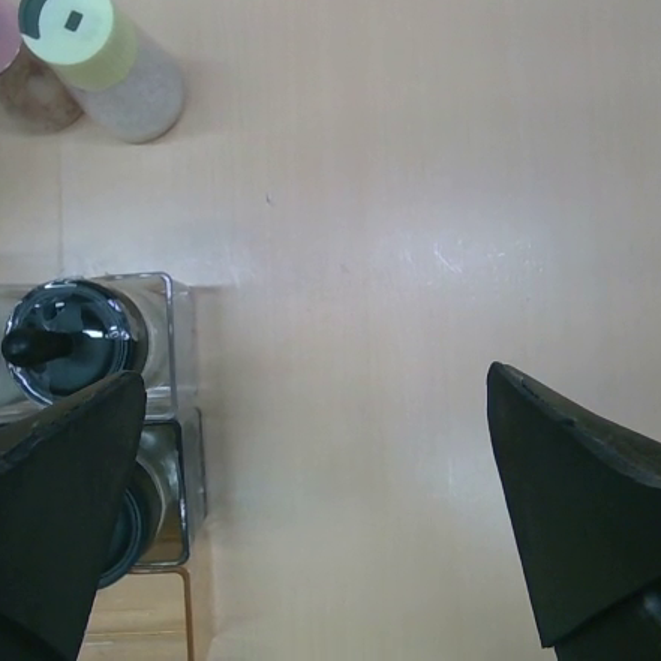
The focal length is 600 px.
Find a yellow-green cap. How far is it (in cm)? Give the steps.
Position in the image: (72, 27)
Edges: (47, 62), (109, 0)
Span in the image = sqrt((109 - 47)^2 + (62 - 0)^2) = 88 px
True span: about 4.3 cm
Depth = focal length * true span / span in the image = 600 * 4.3 / 88 = 29.3 cm
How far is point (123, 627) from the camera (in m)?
0.345
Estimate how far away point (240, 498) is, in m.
0.383
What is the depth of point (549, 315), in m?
0.386
